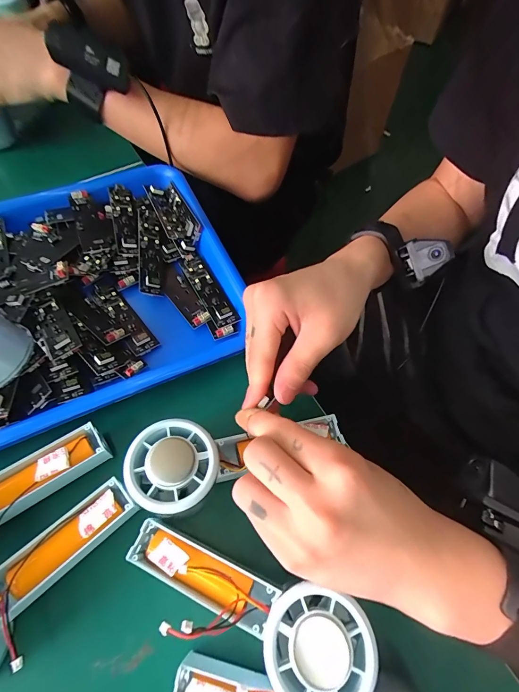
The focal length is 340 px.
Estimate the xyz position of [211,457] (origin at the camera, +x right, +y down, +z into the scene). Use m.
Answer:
(-0.031, 0.072, 0.218)

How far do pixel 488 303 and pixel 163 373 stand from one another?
304mm

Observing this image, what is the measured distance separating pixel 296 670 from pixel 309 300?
203 mm

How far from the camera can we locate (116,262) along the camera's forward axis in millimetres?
322

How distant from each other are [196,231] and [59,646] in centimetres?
33.7

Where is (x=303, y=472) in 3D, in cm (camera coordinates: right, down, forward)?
(2.2, 6.4, 17.0)

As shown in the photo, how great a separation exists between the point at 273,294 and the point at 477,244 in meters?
0.230

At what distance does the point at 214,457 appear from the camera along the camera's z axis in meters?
0.219

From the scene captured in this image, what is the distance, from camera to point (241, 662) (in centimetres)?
20.9

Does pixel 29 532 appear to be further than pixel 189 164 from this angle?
No

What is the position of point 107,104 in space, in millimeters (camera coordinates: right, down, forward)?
(-165, -263, 365)

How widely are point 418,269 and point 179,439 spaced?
0.220 meters

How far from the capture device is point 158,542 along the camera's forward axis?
0.720ft

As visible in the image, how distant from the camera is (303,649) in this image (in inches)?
6.81

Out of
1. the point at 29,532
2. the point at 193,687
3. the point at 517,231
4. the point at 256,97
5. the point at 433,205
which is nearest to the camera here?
the point at 193,687

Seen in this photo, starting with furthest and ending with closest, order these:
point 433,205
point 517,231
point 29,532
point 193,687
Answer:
point 433,205
point 517,231
point 29,532
point 193,687

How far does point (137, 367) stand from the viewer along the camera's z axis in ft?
0.921

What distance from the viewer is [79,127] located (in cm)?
39.9

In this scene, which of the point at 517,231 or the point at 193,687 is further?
the point at 517,231

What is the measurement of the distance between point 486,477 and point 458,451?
96mm

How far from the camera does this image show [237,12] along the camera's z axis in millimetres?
300

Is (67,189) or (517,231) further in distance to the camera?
(67,189)

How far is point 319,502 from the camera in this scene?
160 millimetres
